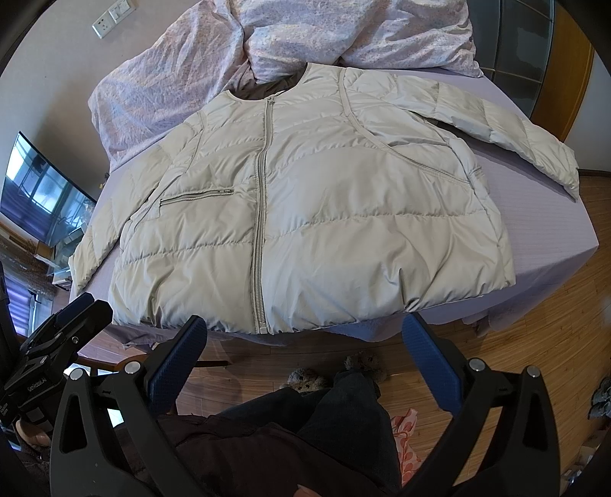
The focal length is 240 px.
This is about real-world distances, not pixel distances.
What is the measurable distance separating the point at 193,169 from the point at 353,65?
0.426 m

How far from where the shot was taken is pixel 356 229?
0.230 meters

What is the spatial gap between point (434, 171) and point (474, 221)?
79 millimetres

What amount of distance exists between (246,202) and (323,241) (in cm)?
12.1

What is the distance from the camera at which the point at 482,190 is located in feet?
0.734

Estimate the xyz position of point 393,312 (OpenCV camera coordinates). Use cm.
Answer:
(8.1, 5.6, 20.8)

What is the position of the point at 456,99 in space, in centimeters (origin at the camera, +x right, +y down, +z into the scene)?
(26.5, -27.3, 28.8)

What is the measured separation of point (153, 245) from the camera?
0.266 m

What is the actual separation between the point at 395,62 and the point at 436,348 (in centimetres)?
58.4

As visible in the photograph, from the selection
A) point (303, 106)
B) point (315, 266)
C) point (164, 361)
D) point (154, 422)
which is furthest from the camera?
point (303, 106)

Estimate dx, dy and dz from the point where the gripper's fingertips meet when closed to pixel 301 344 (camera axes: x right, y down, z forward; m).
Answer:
(-0.024, 0.345, 0.821)

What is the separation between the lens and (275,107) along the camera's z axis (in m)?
0.398

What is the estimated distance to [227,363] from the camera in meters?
0.976

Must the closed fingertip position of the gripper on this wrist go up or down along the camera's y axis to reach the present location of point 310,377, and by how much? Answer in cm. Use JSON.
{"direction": "down", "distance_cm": 44.6}

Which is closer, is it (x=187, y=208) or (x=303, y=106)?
(x=187, y=208)

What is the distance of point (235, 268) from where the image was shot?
24.6 cm

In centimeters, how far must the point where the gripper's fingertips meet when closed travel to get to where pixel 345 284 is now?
8.9

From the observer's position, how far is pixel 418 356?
8.9cm

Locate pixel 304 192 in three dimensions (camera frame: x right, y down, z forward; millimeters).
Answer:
(-2, -68, 255)

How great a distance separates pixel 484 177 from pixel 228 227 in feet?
1.087

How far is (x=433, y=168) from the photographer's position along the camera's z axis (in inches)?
9.82

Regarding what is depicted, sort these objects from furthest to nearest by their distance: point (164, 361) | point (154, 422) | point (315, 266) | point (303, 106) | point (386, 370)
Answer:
1. point (386, 370)
2. point (303, 106)
3. point (315, 266)
4. point (164, 361)
5. point (154, 422)

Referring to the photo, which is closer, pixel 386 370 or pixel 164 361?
pixel 164 361

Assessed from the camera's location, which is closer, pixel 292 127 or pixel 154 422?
pixel 154 422

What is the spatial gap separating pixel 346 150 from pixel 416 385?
35.03 inches

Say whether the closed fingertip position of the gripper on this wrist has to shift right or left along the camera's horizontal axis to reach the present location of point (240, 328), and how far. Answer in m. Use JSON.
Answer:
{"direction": "left", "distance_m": 0.071}

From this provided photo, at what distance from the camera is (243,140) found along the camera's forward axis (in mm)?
361
